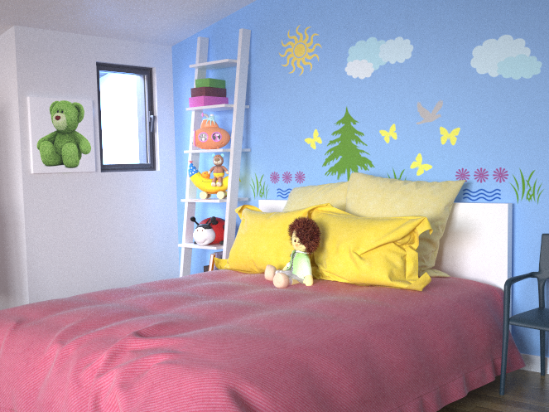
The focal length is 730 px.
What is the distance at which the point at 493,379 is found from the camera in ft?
10.4

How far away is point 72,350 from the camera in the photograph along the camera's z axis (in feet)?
8.08

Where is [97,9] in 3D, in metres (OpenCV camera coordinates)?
(-1.00, -1.11, 4.14)

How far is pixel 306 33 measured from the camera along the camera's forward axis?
4316mm

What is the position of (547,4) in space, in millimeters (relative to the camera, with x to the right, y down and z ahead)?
(1239, -913, 3456)

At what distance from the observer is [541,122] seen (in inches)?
138

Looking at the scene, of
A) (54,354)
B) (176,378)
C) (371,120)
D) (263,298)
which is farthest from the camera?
(371,120)

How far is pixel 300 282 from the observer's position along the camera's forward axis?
3.36 metres

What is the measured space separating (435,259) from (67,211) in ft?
7.20

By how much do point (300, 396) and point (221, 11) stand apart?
2993mm

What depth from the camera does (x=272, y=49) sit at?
14.7 ft

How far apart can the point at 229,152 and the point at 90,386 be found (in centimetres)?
258

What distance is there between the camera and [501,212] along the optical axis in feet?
11.7

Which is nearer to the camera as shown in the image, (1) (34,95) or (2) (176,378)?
(2) (176,378)

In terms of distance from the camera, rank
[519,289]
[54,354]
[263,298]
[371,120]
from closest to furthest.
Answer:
[54,354], [263,298], [519,289], [371,120]

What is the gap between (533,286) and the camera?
356 cm

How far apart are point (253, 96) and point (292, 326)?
2323 mm

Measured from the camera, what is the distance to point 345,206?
12.7 ft

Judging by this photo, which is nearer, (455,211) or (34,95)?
(455,211)

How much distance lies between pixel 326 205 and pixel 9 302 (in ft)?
6.74

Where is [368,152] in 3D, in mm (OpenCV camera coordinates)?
(513, -295, 4098)

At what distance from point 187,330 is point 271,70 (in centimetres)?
234

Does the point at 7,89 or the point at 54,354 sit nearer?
the point at 54,354
